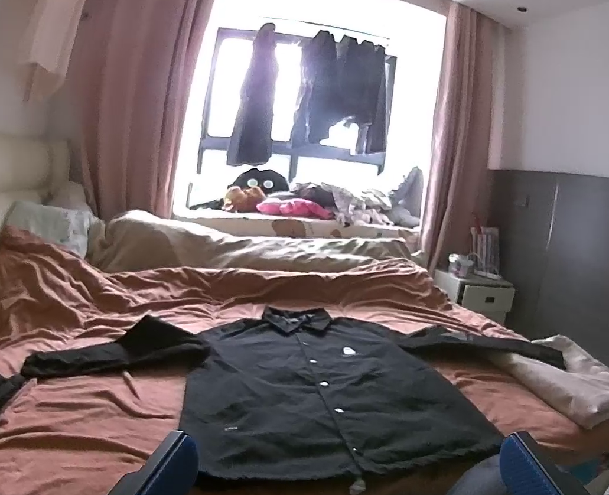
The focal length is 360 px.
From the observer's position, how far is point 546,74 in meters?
1.722

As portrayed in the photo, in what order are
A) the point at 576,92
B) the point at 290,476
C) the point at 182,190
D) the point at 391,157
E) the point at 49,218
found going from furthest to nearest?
1. the point at 391,157
2. the point at 182,190
3. the point at 576,92
4. the point at 49,218
5. the point at 290,476

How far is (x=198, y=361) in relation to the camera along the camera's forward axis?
682 millimetres

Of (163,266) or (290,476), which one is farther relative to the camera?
(163,266)

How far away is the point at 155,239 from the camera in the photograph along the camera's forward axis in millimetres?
1352

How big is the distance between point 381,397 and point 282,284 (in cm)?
68.4

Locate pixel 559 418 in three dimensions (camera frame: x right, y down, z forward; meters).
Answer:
(0.489, 0.306, 0.507)

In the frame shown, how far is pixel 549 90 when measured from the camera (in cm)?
170.4

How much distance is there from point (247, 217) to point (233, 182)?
57.3 cm

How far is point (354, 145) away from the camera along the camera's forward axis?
2.540 metres

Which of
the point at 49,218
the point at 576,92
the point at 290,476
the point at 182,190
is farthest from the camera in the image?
the point at 182,190

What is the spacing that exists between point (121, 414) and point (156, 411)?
6.1 cm

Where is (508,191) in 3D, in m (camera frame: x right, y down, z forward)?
(1.266, -0.414, 2.020)

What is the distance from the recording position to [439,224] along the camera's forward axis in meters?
2.056

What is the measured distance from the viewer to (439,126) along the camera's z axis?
2.038m

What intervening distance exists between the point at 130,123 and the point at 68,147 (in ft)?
1.383

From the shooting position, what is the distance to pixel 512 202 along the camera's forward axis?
1980 mm

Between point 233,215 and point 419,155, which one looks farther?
point 419,155

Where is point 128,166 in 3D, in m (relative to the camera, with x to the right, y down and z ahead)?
(-0.983, -0.491, 1.834)

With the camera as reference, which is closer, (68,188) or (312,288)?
(312,288)

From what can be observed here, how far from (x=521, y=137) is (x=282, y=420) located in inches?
88.80

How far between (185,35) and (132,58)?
12.82 inches

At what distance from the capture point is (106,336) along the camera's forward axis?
795 millimetres
